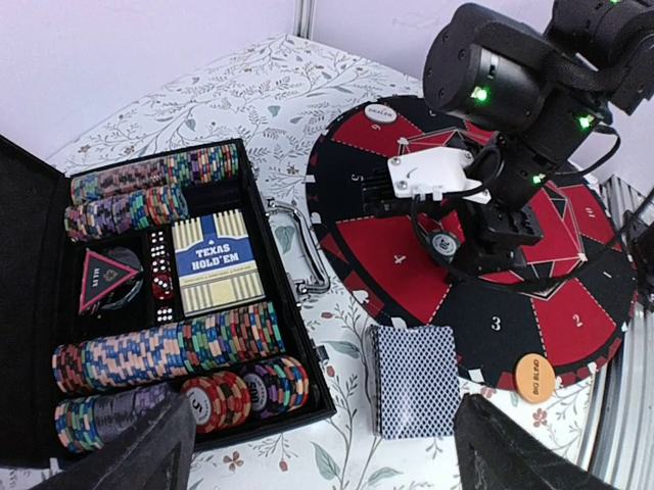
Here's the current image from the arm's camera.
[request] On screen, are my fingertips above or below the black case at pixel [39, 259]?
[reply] below
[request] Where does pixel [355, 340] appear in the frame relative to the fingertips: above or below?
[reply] above
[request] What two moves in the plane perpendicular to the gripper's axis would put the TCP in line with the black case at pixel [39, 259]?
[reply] 26 centimeters left and 3 centimeters down
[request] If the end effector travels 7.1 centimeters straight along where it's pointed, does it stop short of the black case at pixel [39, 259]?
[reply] yes
